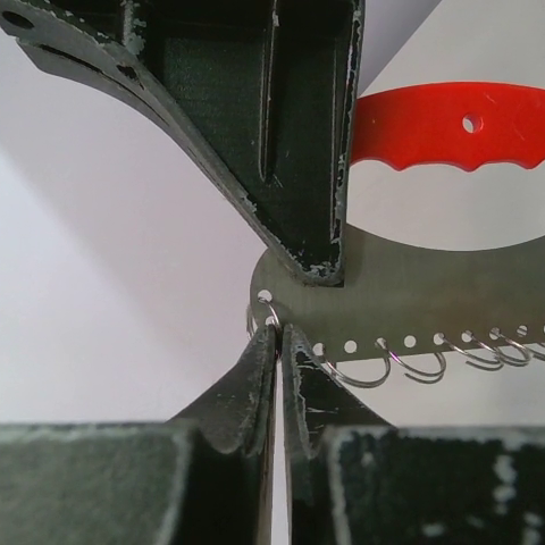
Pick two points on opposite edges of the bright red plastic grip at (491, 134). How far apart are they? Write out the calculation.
Actual span ≈ 2.5 cm
Edges: (491, 163), (492, 83)
Span in the image = √((492 − 491)² + (163 − 83)²) = 80 px
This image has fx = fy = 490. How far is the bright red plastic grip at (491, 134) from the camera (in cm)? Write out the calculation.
Distance from the camera = focal length × actual span ÷ span in the image = 490 × 2.5 ÷ 80 = 15.3 cm
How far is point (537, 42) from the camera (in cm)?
52.1
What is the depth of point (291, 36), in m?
0.136
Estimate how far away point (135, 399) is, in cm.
73.2
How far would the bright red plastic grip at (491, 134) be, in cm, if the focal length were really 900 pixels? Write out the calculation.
Distance from the camera = focal length × actual span ÷ span in the image = 900 × 2.5 ÷ 80 = 28.1 cm
